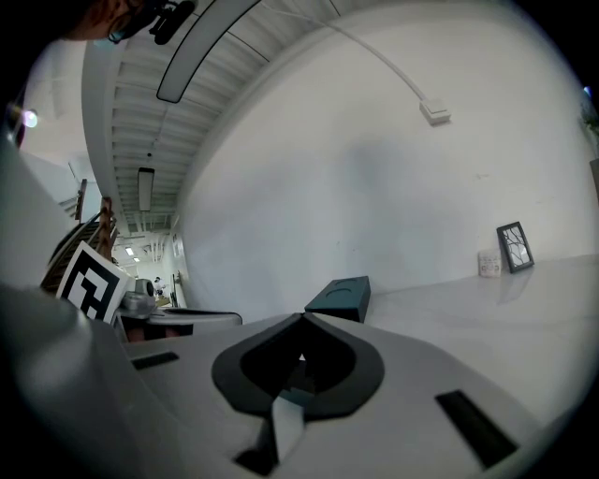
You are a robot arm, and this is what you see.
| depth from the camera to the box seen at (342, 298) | 0.367 m |
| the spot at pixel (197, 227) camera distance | 1.388 m |
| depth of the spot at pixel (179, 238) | 2.025 m |
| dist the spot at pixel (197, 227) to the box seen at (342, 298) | 1.668 m |
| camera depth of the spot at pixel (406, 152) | 0.371 m |
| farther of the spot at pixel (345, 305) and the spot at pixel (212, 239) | the spot at pixel (212, 239) |
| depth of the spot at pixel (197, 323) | 0.107 m |
